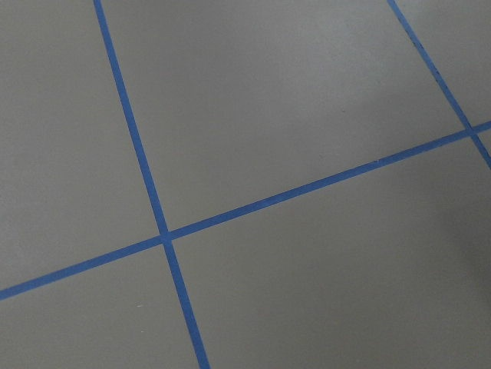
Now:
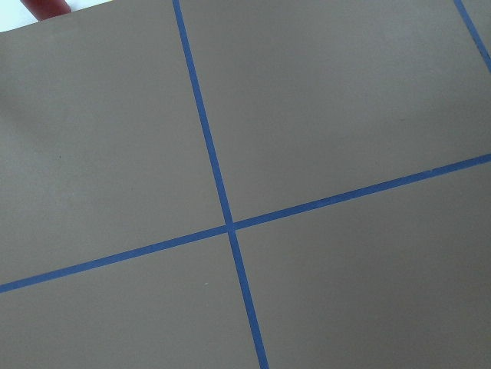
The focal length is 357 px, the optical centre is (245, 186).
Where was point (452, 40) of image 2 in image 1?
[385, 32]
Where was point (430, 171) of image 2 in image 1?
[377, 161]
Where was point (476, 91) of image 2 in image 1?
[414, 80]
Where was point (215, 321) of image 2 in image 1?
[151, 349]
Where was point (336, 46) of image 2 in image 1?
[271, 39]
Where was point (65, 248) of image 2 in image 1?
out of view
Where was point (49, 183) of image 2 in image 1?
out of view
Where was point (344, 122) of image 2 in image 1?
[285, 116]
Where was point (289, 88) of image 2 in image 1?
[224, 83]
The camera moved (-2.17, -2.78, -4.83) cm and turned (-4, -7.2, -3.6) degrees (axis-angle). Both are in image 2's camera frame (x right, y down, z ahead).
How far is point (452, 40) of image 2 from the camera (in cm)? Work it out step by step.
In image 1: (385, 32)
Lens distortion: small
Corrected for the turn = (385, 32) rotated by (4, 7.2, 3.6) degrees = (457, 2)
Disparity in y = 2 - 40 = -38 px
Pixels from centre = 2 - 186 = -184 px
Depth = (focal length * move down - pixels from centre * move ahead) / disparity = (357 * (-2.78) - (-184) * (-4.83)) / (-38) = (-992.46 - 888.72) / (-38) = -1881.18 / (-38) = 49.5 cm
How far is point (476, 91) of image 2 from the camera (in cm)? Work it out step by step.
In image 1: (414, 80)
Lens distortion: small
Corrected for the turn = (414, 80) rotated by (4, 7.2, 3.6) degrees = (486, 57)
Disparity in y = 57 - 91 = -34 px
Pixels from centre = 57 - 186 = -129 px
Depth = (focal length * move down - pixels from centre * move ahead) / disparity = (357 * (-2.78) - (-129) * (-4.83)) / (-34) = (-992.46 - 623.07) / (-34) = -1615.53 / (-34) = 47.5 cm
